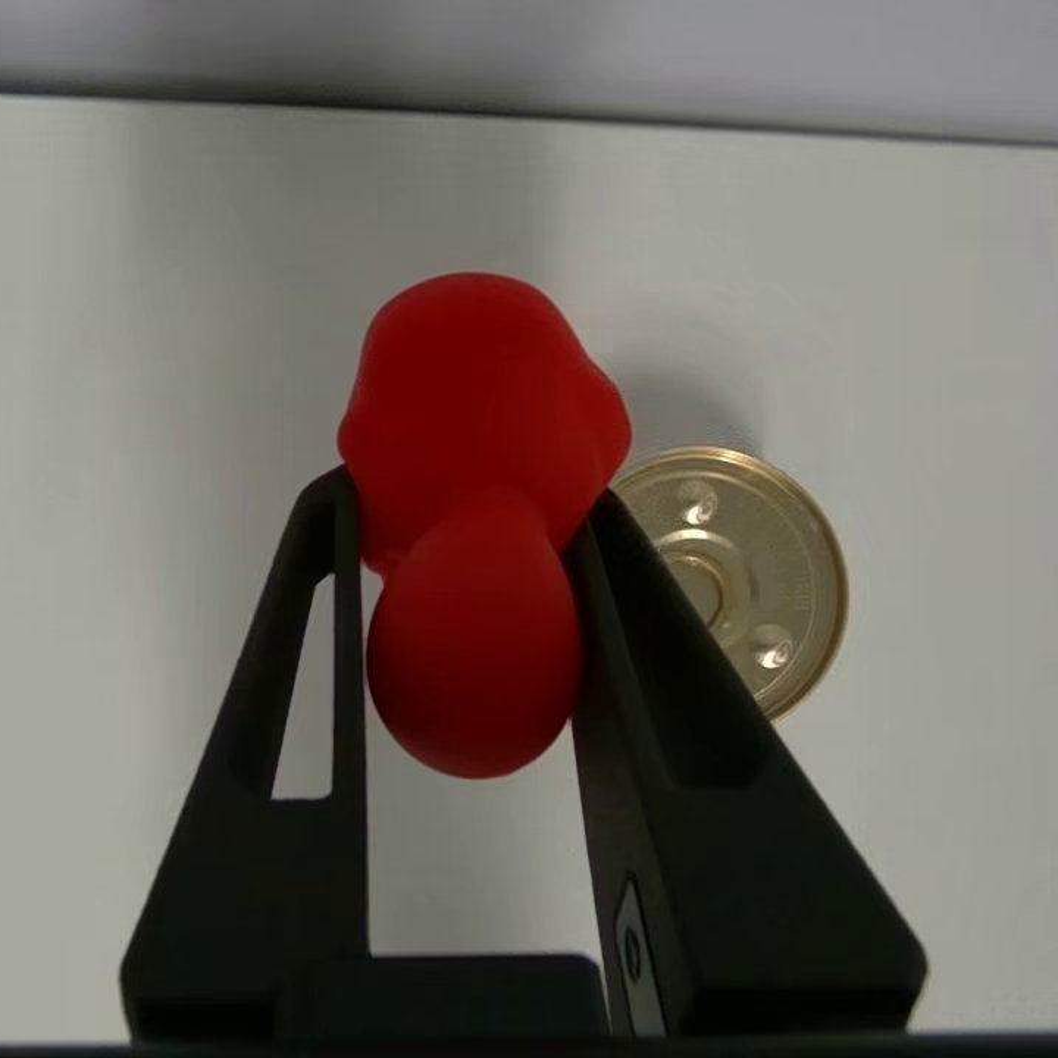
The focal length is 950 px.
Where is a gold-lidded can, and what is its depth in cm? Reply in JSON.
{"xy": [736, 575], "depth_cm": 22.0}
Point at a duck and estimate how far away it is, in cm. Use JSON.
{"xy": [478, 523], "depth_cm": 9.5}
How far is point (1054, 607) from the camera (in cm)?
25.1
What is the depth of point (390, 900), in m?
0.249
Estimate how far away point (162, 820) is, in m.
0.254
